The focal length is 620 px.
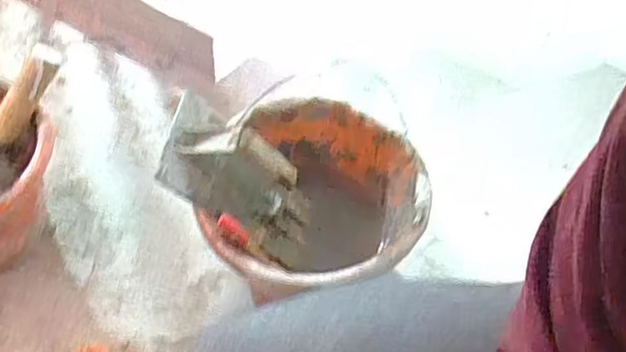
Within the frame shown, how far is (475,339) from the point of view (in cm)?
42.6

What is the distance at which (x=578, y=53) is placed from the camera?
1.130 metres

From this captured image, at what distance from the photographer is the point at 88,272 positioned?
0.756 metres

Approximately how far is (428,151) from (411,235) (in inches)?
31.95

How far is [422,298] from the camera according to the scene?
1.474 ft

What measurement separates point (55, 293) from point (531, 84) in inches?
35.61

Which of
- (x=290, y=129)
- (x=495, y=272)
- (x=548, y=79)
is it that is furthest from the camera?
(x=495, y=272)

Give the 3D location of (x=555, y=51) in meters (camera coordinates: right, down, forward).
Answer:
(0.420, -0.214, 1.083)

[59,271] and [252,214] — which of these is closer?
[252,214]

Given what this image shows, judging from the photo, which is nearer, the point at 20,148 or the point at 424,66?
the point at 20,148

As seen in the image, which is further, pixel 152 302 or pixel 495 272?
pixel 495 272

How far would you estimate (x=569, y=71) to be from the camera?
115.4 centimetres

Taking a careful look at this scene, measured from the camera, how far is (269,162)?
627 millimetres

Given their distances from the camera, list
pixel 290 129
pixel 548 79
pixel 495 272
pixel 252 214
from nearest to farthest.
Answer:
pixel 252 214 < pixel 290 129 < pixel 548 79 < pixel 495 272

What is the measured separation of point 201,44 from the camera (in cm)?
91.0

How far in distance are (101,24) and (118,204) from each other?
361 millimetres

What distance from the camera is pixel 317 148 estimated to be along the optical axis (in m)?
0.751

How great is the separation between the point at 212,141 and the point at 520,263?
0.960 m

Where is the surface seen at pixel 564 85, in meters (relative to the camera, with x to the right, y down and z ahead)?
(0.482, -0.172, 1.199)

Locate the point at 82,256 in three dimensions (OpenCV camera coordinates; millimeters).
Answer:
(-288, 101, 769)

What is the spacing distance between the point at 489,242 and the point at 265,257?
927mm

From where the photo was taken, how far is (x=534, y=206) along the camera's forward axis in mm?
1371

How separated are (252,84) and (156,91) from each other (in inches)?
6.08
